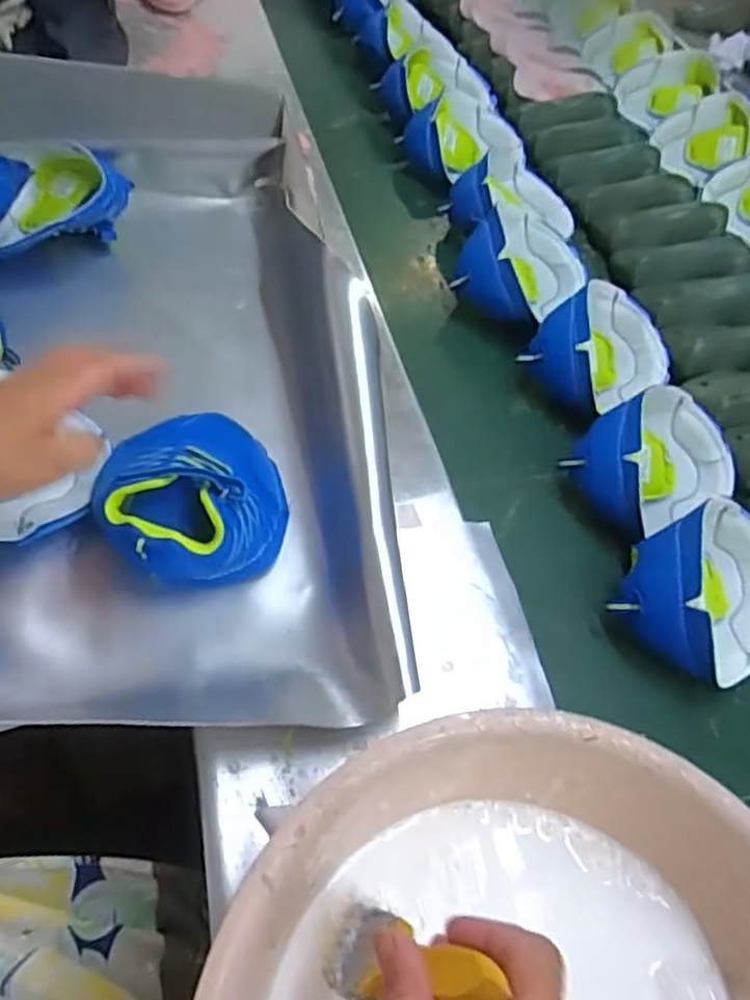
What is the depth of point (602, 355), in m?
0.714
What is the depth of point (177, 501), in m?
0.500
